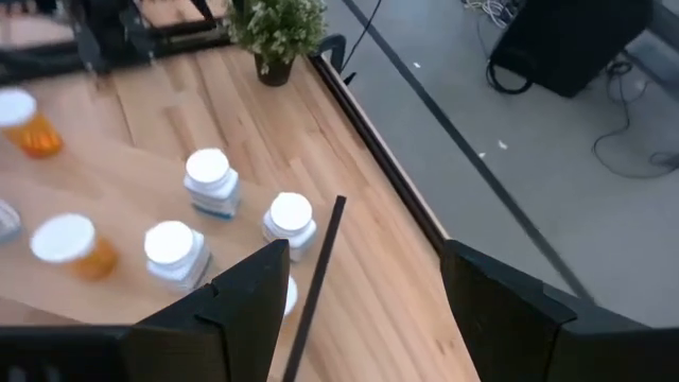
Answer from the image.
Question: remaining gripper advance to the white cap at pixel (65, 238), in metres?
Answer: Around 0.162 metres to go.

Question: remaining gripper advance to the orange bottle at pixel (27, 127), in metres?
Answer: Around 0.258 metres to go.

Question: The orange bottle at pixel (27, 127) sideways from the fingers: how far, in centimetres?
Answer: 33.2 centimetres to the left, approximately.

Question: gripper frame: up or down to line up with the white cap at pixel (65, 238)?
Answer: Go down.

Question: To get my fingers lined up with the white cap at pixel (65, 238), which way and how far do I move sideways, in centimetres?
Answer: 24.3 centimetres to the left.

